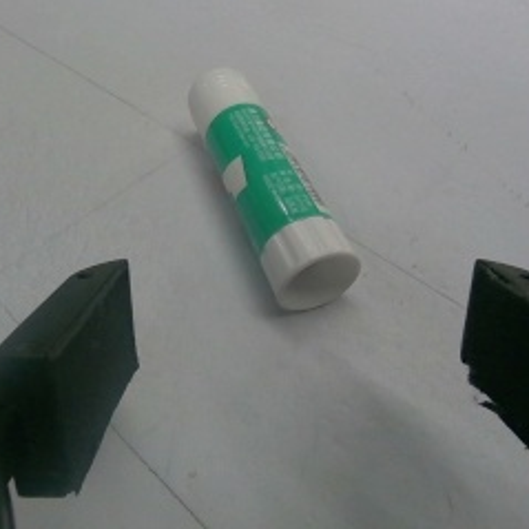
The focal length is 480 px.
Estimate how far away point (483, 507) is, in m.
0.11
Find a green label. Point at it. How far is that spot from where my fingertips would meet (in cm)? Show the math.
Where the fingertips would meet: pixel (294, 291), depth ≈ 11.2 cm
Green label: pixel (268, 184), depth ≈ 14.3 cm
Ahead = object depth - fingertip depth = 14.3 - 11.2 = 3.1 cm
Right of the fingertips ≈ -0.5 cm
Down from the fingertips ≈ -3.0 cm
Total distance = √(ahead² + right² + down²) = √(3.1² + (-0.5)² + (-3.0)²) = 4.3 cm
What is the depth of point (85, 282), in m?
0.09
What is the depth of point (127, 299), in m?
0.09
